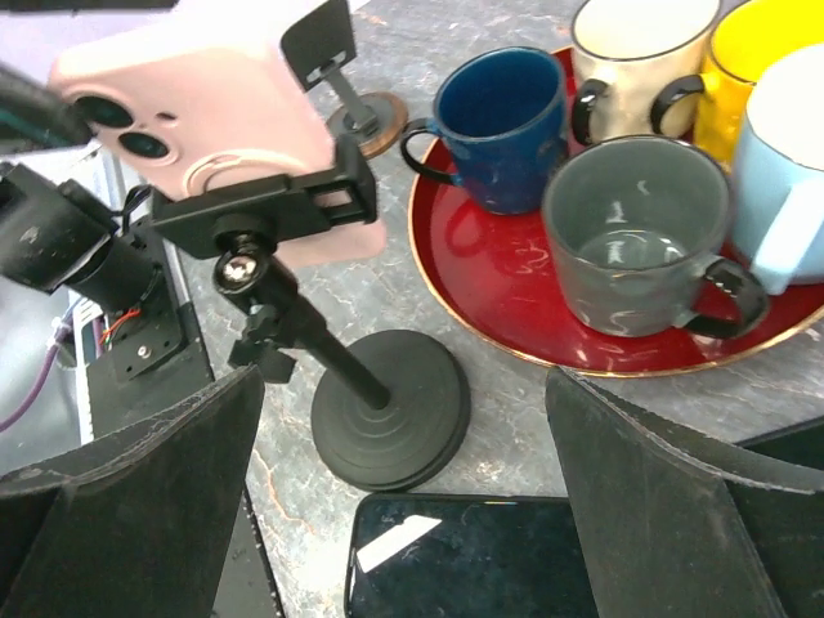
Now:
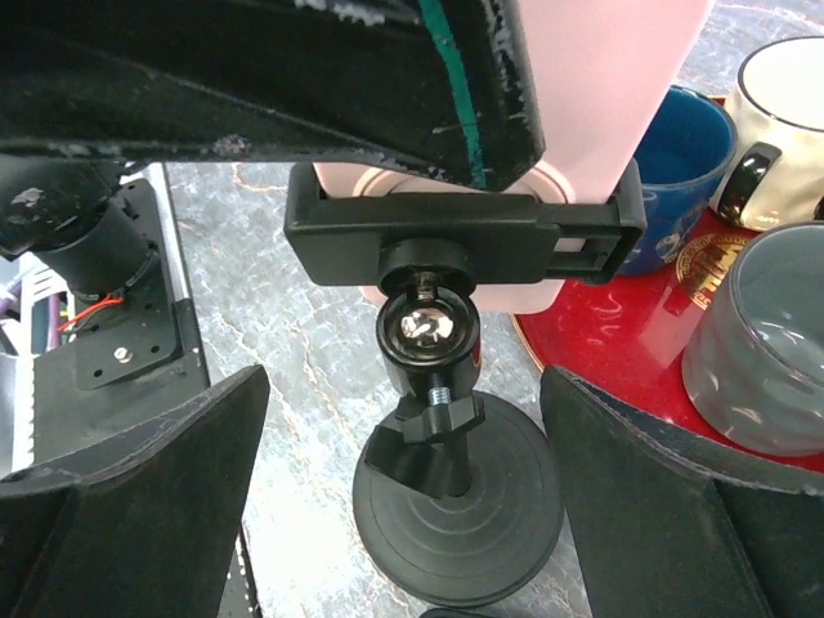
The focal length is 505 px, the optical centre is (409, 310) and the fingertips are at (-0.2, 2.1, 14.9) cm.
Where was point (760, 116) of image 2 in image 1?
[587, 58]
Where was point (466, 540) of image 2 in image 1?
[390, 438]
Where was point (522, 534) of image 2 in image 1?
[431, 425]
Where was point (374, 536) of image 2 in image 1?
[326, 451]
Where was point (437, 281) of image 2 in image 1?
[249, 240]
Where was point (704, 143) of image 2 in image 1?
[542, 89]
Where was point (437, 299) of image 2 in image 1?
[247, 251]
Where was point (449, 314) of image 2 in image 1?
[253, 259]
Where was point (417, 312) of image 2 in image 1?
[233, 260]
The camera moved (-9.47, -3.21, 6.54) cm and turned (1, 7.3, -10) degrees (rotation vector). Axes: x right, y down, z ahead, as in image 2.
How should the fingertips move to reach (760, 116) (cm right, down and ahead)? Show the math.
Same point in image 1: (587, 58)
Lens distortion: small
Without the rotation = (587, 58) rotated by (-1, -7.3, 10) degrees = (554, 106)
Disparity in x = 554 − 760 = -206 px
Pixels from centre = 554 − 409 = 145 px
Depth = (focal length × move right − pixels from centre × move ahead) / disparity = (505 × (-9.47) − 145 × 6.54) / (-206) = (-4782.35 − 948.3) / (-206) = -5730.65 / (-206) = 27.8 cm
Right of the camera ≈ 19.6 cm
Down from the camera ≈ -10.8 cm
From the fingertips = (right, down, depth) − fingertips = (19.6, -10.8, 27.8) − (-0.2, 2.1, 14.9) = (19.8, -12.9, 12.9) cm
Would closing now pinch that exact spot? no
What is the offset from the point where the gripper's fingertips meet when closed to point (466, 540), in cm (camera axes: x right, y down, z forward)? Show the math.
Same point in image 1: (390, 438)
Lens distortion: small
Without the rotation = (390, 438) rotated by (-1, -7.3, 10) degrees = (302, 438)
Disparity in x = 302 − 466 = -164 px
Pixels from centre = 302 − 409 = -107 px
Depth = (focal length × move right − pixels from centre × move ahead) / disparity = (505 × (-9.47) − (-107) × 6.54) / (-164) = (-4782.35 − (-699.78)) / (-164) = -4082.57 / (-164) = 24.9 cm
Right of the camera = (x − centre x) × depth / focal length = (466 − 409) × 24.9 / 505 = 2.8 cm
Down from the camera = (y − centre y) × depth / focal length = (540 − 310) × 24.9 / 505 = 11.3 cm
From the fingertips = (right, down, depth) − fingertips = (2.8, 11.3, 24.9) − (-0.2, 2.1, 14.9) = (3.0, 9.2, 10.0) cm
Would closing now pinch that exact spot? no
